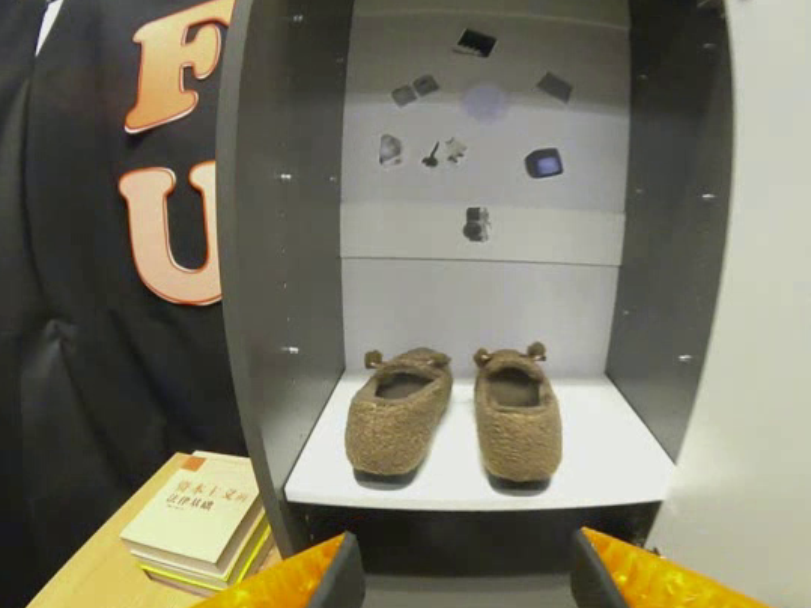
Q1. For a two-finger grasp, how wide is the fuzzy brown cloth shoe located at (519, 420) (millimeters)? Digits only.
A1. 68

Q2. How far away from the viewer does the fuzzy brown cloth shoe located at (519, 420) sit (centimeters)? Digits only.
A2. 37.6

